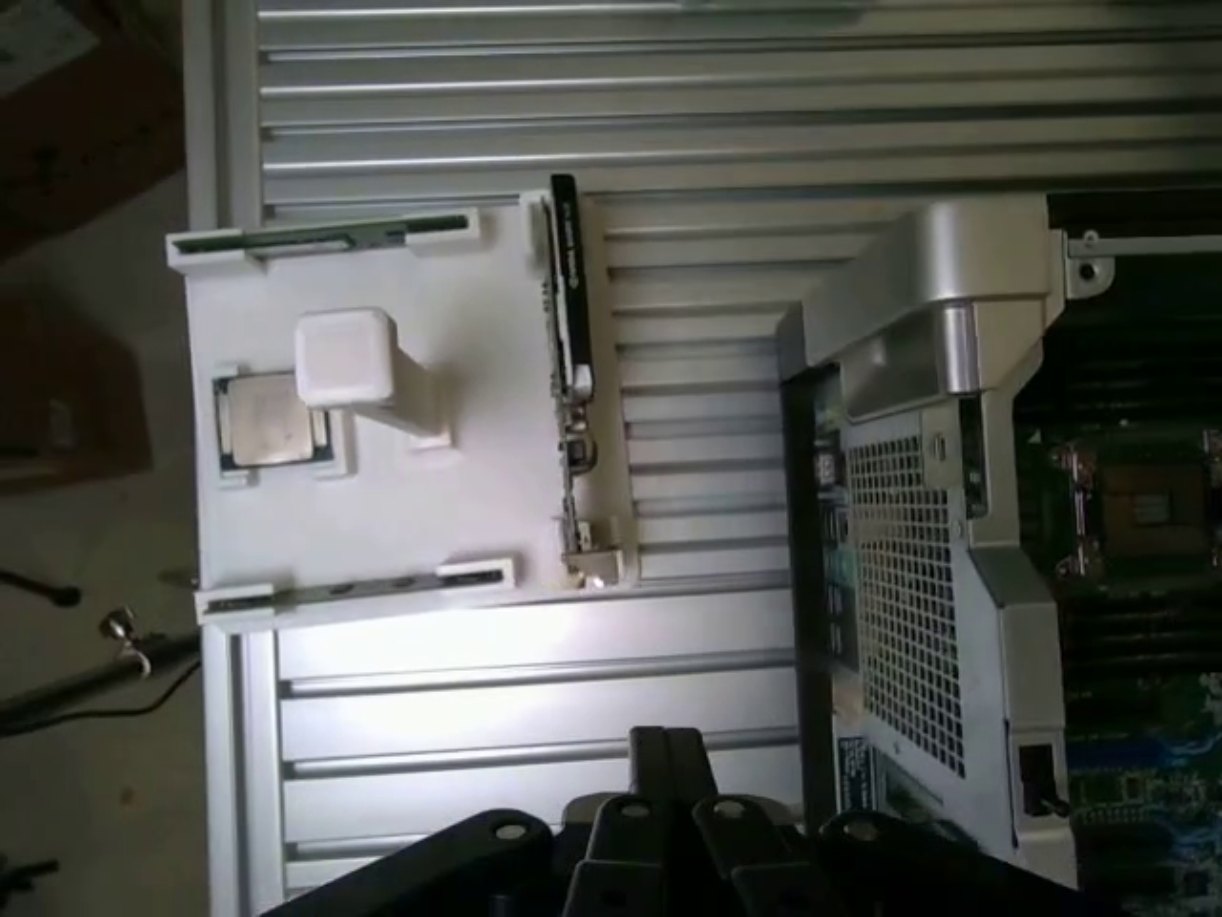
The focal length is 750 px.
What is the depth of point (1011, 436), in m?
0.229
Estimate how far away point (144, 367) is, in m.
1.206
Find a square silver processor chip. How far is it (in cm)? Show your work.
Location: (264, 425)
Opposite edges: (219, 425), (325, 413)
Size in the image = √((325 - 219)² + (425 - 413)²) = 107 px
Actual size ≈ 5.0 cm
Distance from the camera = focal length × actual size / size in the image = 750 × 5.0 / 107 = 35.0 cm
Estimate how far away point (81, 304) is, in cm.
121.3
